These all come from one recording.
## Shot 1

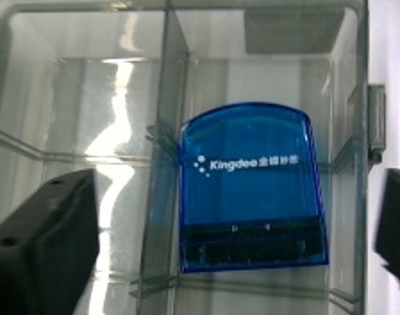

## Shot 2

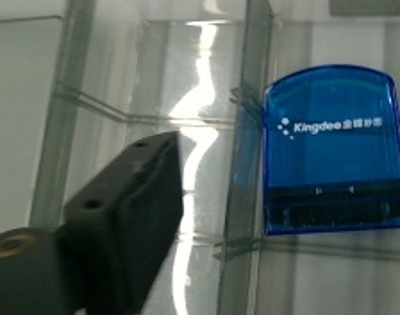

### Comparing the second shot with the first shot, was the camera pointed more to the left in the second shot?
yes

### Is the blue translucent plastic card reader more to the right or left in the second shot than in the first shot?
right

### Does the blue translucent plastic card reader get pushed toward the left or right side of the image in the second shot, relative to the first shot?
right

